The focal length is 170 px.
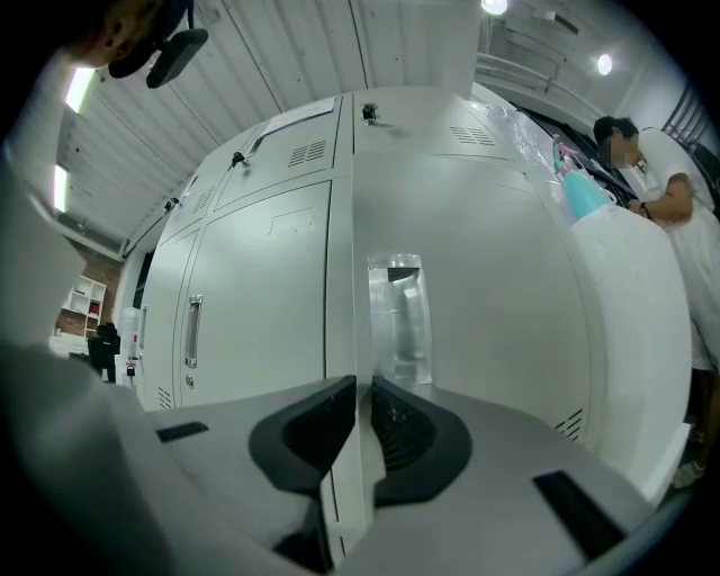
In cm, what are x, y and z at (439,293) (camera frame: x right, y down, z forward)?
(6.8, 0.3, 14.4)

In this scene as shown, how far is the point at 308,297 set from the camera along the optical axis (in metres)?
0.165

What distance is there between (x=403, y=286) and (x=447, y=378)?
0.086 meters

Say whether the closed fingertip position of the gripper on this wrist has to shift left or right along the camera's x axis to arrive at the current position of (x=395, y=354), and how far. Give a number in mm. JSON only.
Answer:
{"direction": "right", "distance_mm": 32}

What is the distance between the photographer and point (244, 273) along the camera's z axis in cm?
19.0

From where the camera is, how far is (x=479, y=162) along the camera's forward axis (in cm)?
18.2

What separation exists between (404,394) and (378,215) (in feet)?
0.556

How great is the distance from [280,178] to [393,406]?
328 millimetres

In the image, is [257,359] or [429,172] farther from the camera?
[429,172]

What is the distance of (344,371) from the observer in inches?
5.48

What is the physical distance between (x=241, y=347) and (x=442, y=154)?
36.6cm

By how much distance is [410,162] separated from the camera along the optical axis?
197mm

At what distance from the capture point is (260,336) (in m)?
0.162

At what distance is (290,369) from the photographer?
14.7 centimetres

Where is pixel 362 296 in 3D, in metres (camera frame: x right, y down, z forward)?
(0.000, 0.006, 0.156)

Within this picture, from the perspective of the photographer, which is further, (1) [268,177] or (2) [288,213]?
(1) [268,177]

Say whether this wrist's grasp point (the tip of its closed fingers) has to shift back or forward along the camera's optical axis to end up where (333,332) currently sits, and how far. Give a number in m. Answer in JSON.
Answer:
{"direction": "forward", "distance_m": 0.044}

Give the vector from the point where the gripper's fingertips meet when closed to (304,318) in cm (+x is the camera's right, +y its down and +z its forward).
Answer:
(-5.0, -2.4, 5.3)

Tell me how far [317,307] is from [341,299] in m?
0.025

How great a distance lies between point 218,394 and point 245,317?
4.26 inches

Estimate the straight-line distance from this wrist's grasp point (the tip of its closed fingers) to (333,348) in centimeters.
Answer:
4.4

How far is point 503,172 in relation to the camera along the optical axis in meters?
0.171

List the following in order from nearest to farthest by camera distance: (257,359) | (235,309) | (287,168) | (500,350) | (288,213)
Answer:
1. (500,350)
2. (257,359)
3. (235,309)
4. (288,213)
5. (287,168)

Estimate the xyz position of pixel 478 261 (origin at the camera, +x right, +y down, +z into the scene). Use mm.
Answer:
(113, -27, 145)

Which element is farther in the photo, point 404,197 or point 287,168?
point 287,168

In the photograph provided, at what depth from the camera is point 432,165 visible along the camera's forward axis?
190 mm

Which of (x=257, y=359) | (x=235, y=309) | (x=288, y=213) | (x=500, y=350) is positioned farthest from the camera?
(x=288, y=213)
